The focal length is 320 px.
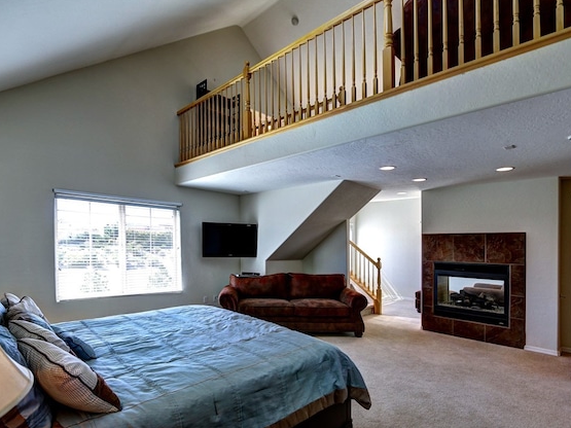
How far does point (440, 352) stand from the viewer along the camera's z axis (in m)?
4.07

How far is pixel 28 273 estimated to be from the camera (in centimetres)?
359

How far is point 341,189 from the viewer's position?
466 centimetres

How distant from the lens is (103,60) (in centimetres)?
419

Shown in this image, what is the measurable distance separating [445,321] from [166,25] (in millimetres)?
5692

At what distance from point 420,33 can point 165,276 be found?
4.45 m

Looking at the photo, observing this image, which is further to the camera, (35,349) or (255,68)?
(255,68)

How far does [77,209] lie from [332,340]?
3.85 metres

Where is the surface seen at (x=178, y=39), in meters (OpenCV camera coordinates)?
(-1.75, -2.85, 5.15)

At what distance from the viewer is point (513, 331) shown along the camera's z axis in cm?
440

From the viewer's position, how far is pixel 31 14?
2029 mm

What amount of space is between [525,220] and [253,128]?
3.78 meters

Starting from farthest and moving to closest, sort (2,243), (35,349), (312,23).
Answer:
(312,23) > (2,243) > (35,349)

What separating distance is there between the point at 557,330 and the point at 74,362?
5.15m

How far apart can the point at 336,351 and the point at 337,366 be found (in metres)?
0.11

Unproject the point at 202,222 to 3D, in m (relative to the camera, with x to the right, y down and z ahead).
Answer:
(-1.41, 0.15, 5.35)

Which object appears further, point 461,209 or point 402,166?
point 461,209

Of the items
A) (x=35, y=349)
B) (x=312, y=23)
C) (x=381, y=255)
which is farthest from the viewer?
(x=381, y=255)

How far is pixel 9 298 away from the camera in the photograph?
2.35 metres

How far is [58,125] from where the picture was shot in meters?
3.87

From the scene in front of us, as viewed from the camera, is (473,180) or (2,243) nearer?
(2,243)

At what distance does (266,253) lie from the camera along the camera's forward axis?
5588 mm

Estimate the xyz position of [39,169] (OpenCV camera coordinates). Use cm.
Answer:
(-295, -54, 371)
